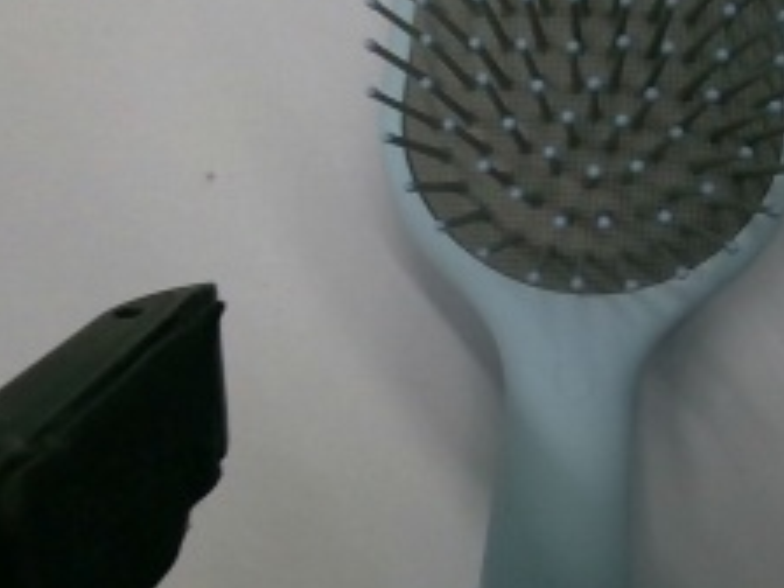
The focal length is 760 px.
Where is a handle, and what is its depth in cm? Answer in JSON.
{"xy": [554, 579], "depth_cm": 9.7}
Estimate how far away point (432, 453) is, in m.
0.14
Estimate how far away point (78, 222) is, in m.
0.15
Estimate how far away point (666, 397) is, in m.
0.13
